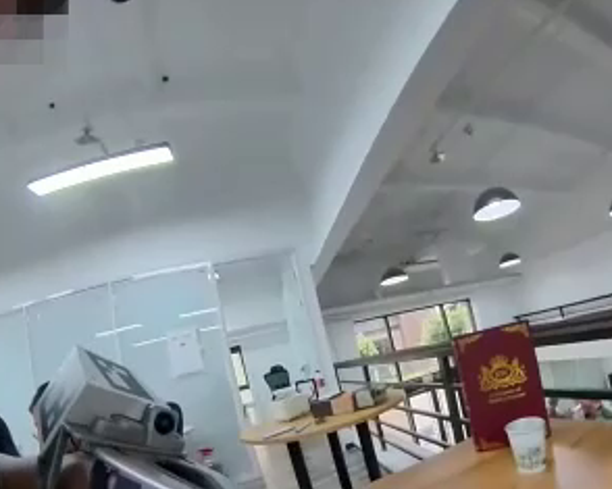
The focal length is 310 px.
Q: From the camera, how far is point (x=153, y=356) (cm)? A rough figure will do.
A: The camera is 316 cm from point (x=153, y=356).
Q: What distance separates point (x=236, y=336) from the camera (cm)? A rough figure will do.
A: 354 cm, roughly.
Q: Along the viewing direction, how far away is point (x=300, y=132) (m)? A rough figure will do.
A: Depth: 3.68 m.
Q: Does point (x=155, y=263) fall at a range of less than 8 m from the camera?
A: Yep
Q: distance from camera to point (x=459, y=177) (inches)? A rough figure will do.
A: I'd say 189 in.
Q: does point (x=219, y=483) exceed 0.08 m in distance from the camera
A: Yep
